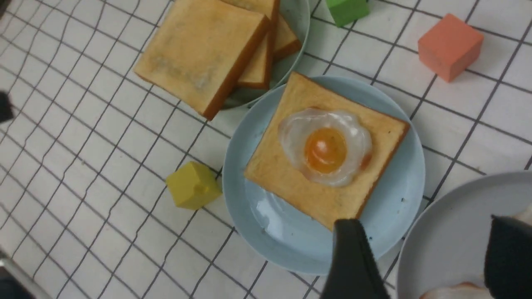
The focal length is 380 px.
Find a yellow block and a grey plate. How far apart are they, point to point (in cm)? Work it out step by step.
Yellow block: at (191, 183), depth: about 37.2 cm
Grey plate: at (446, 242), depth: about 30.4 cm
Gap in the image plane: about 22.4 cm
Depth gap = 37.2 - 30.4 = 6.8 cm
Total distance = sqrt(gap in the image plane^2 + depth gap^2) = sqrt(22.4^2 + 6.8^2) = 23.4 cm
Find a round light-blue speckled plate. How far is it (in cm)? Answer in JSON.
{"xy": [289, 238], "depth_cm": 35.6}
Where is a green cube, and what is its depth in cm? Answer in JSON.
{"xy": [351, 13], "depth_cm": 37.8}
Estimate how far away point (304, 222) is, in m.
0.354
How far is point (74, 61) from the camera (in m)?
0.541
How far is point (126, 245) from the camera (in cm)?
42.6
